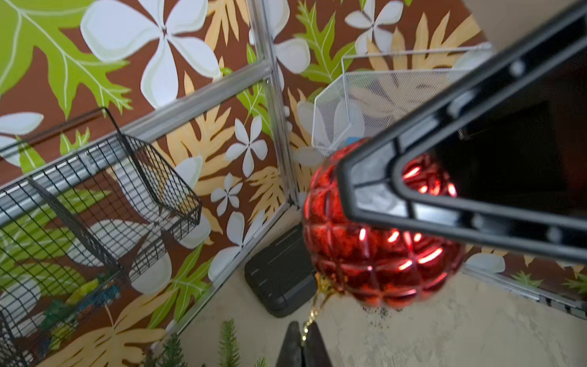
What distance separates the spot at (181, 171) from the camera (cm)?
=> about 53.3 centimetres
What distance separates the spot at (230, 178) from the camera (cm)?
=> about 64.9 centimetres
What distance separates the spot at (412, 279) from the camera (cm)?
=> about 7.4 centimetres
